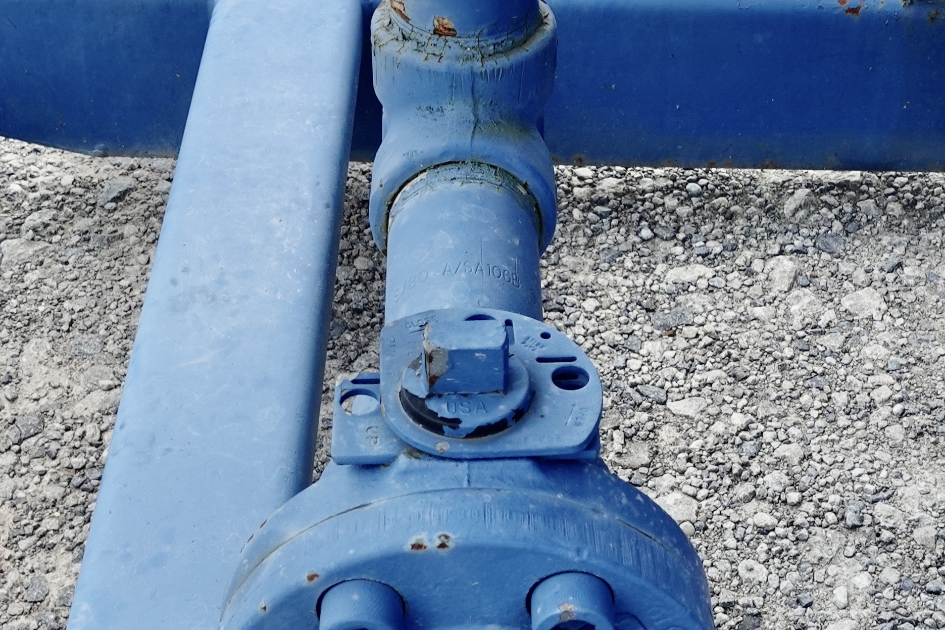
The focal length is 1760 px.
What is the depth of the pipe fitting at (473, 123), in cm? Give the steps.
Endpoints: (386, 0), (386, 246)
Real span ≈ 10.7 cm
Span in pixels = 246 − 0 = 246 px
Depth = focal length × real span / span in pixels = 1760 × 10.7 / 246 = 76.6 cm
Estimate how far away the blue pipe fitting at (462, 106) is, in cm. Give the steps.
Endpoints: (386, 0), (386, 244)
Real span ≈ 10.5 cm
Span in pixels = 244 − 0 = 244 px
Depth = focal length × real span / span in pixels = 1760 × 10.5 / 244 = 75.7 cm
